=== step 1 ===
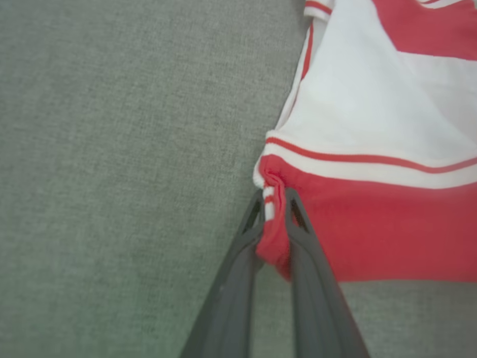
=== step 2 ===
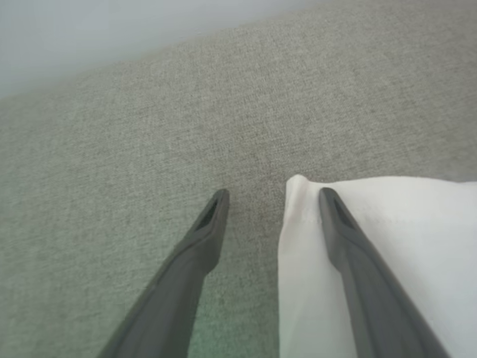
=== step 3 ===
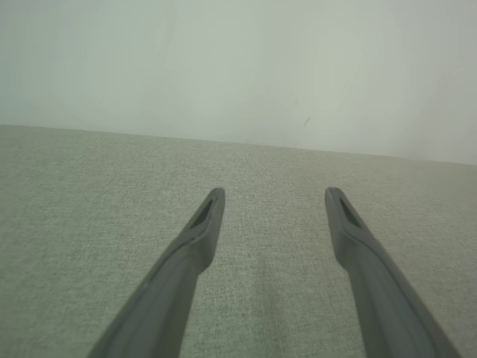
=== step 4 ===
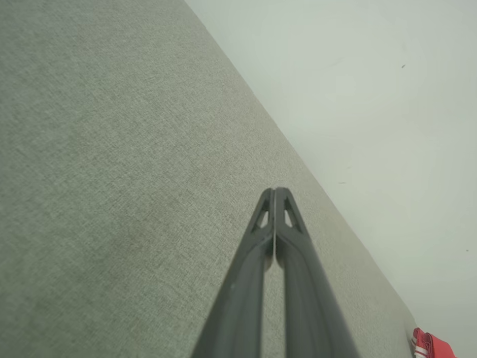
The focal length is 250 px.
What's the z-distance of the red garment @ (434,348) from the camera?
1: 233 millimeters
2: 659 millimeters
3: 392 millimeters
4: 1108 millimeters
3

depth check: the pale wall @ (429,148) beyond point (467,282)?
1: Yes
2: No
2

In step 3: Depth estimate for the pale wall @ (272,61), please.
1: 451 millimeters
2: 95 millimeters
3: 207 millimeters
1

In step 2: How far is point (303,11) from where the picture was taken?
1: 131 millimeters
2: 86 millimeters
1

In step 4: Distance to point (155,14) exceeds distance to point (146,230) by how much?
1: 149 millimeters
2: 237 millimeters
1

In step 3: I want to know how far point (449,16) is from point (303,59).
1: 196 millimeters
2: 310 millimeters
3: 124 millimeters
2

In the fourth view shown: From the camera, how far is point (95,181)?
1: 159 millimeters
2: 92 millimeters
1

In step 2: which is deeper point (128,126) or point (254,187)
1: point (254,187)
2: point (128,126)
2

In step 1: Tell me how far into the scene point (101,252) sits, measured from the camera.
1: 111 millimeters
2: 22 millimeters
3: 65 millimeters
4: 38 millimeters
1

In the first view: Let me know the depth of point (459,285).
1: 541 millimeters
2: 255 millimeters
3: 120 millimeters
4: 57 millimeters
3

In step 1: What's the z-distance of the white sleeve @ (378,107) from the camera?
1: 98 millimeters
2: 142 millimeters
2

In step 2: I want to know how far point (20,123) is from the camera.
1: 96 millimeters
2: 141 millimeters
2

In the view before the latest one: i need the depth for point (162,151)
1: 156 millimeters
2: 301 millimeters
2

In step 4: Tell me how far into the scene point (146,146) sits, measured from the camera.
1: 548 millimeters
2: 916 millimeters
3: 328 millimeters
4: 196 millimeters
4

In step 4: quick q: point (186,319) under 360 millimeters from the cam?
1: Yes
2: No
1

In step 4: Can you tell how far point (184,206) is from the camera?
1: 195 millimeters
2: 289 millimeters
1

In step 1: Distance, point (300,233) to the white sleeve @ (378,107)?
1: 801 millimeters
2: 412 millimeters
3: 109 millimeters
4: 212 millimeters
3

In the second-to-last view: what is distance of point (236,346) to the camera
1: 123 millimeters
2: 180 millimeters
1

